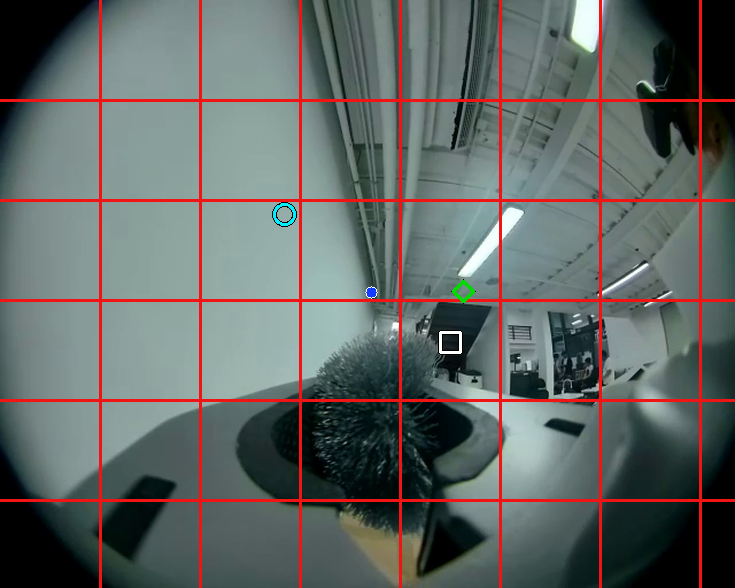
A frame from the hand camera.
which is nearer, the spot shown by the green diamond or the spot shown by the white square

The spot shown by the green diamond.

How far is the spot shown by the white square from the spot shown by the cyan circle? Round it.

4.7 m.

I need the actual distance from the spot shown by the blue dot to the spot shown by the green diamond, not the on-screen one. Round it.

1.7 m.

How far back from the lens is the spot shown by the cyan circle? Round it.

0.6 m.

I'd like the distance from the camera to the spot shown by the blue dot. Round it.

3.1 m.

